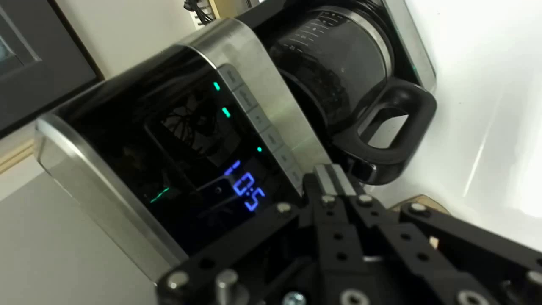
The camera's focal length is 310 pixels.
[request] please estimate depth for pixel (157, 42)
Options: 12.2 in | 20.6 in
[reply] 20.6 in
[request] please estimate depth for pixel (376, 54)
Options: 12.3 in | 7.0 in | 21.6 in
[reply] 12.3 in
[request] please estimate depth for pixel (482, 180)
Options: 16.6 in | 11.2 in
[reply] 16.6 in
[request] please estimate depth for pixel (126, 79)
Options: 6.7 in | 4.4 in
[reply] 6.7 in
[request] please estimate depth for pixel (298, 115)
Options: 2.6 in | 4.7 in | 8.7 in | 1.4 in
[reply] 8.7 in
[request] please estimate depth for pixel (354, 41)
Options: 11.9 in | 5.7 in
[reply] 11.9 in
